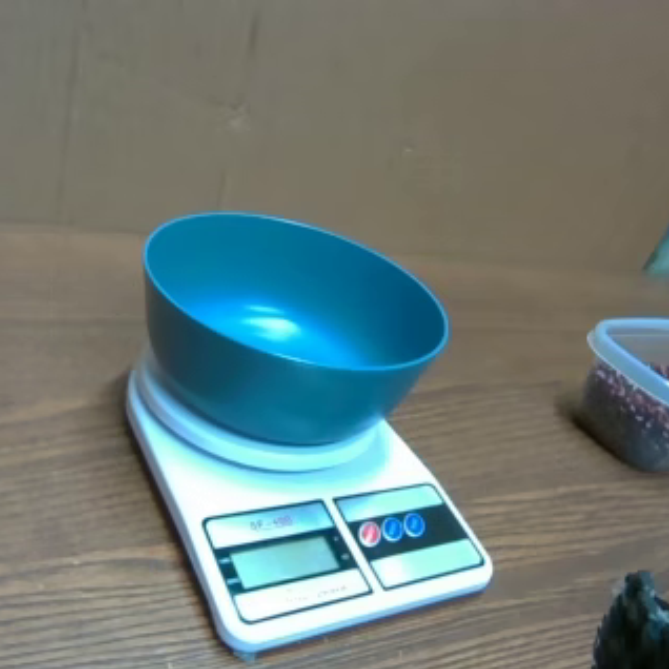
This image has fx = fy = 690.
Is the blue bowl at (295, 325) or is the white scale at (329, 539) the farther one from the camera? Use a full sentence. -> Given the blue bowl at (295, 325) and the white scale at (329, 539), the farther one from the lens is the blue bowl.
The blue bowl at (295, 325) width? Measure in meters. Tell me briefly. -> The blue bowl at (295, 325) is roughly 0.135 meters across.
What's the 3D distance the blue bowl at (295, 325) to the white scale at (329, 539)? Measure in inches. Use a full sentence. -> Between the blue bowl at (295, 325) and the white scale at (329, 539), the distance is 6.5 inches.
